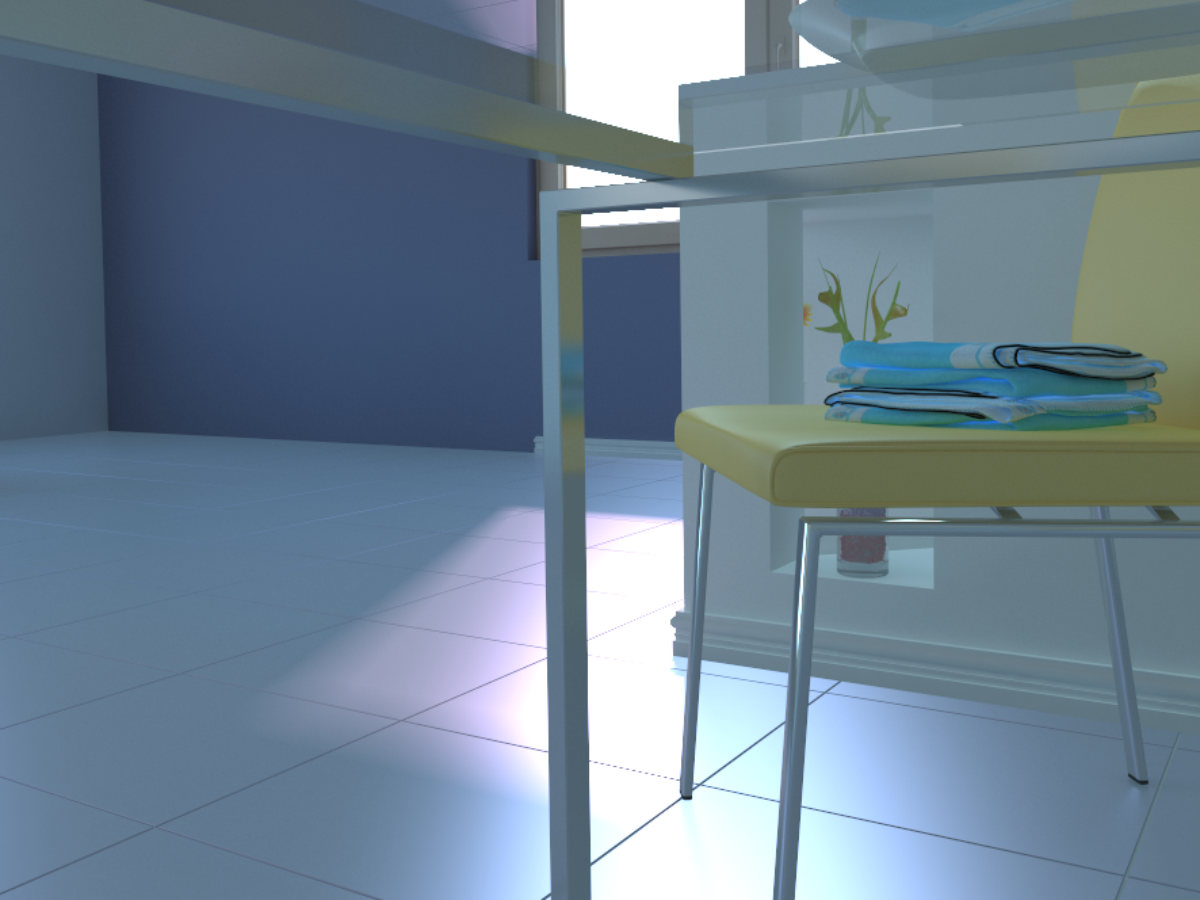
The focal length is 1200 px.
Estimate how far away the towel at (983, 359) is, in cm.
97.7
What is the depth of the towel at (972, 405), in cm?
97.7
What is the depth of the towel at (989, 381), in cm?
97.9
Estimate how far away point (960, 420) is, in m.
0.971
